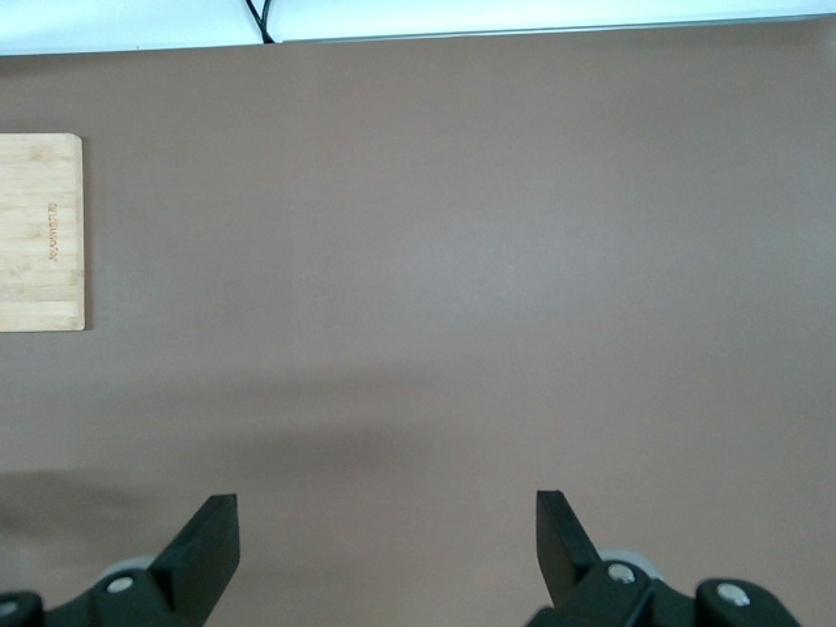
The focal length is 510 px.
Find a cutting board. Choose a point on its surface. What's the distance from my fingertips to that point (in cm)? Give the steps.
Where the fingertips would meet: at (388, 499), depth ≈ 16.4 cm
Cutting board: at (42, 205), depth ≈ 60.6 cm
Forward = object depth − fingertip depth = 60.6 − 16.4 = 44.2 cm
Right of the fingertips ≈ -44.8 cm
Down from the fingertips ≈ -19.3 cm
Straight-line distance = √(forward² + right² + down²) = √(44.2² + (-44.8)² + (-19.3)²) = 65.8 cm
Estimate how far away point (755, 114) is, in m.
0.619
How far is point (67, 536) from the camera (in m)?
0.623
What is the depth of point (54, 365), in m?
0.622
